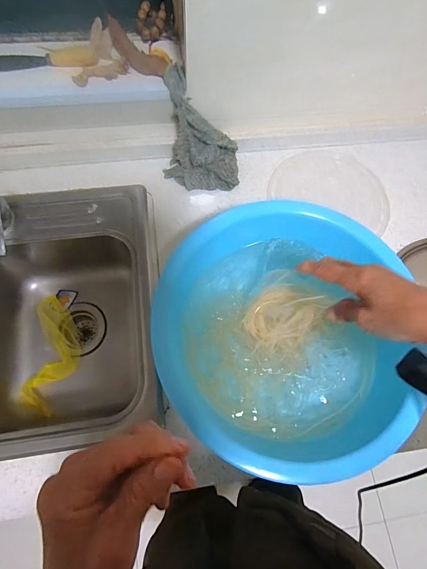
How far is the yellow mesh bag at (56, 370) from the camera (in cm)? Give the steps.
Edges: (55, 295), (30, 412)
Real size ≈ 24.0 cm
Size in pixels = sqrt((55 - 30)^2 + (412 - 295)^2) = 120 px
Focal length ≈ 310 px
Depth = focal length * real size / size in pixels = 310 * 24.0 / 120 = 62.0 cm
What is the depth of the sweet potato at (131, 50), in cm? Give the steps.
Edges: (107, 28), (164, 74)
Real size ≈ 11.8 cm
Size in pixels = sqrt((164 - 107)^2 + (74 - 28)^2) = 73 px
Depth = focal length * real size / size in pixels = 310 * 11.8 / 73 = 50.1 cm
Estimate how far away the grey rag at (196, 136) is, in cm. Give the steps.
Edges: (181, 67), (181, 186)
Real size ≈ 20.8 cm
Size in pixels = 186 - 67 = 119 px
Depth = focal length * real size / size in pixels = 310 * 20.8 / 119 = 54.2 cm
